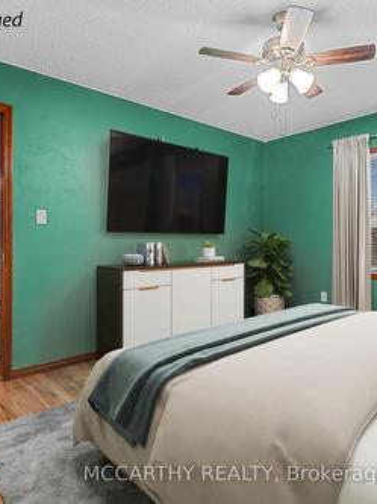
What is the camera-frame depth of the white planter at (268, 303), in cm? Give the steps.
Opposite edges: (254, 307), (285, 301)
Actual size across the view: about 38.9 cm
Apparent size = sqrt((285 - 254)^2 + (307 - 301)^2) = 32 px
Focal length: about 360 px
Depth = focal length * actual size / apparent size = 360 * 38.9 / 32 = 437.6 cm
